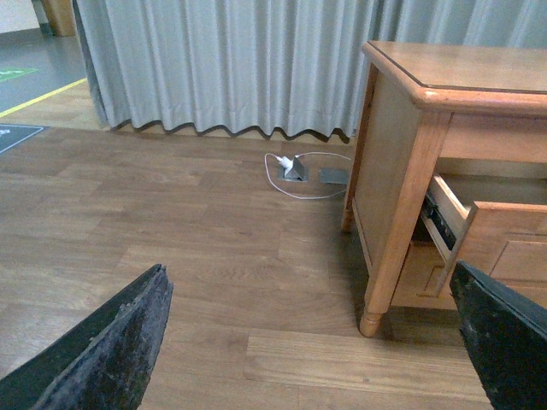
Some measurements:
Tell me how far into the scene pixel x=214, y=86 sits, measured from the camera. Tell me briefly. About 59.0 inches from the camera.
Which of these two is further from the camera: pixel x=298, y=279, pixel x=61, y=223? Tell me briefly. It would be pixel x=61, y=223.
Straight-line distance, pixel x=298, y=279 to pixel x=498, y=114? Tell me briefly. Looks like 22.3 inches.
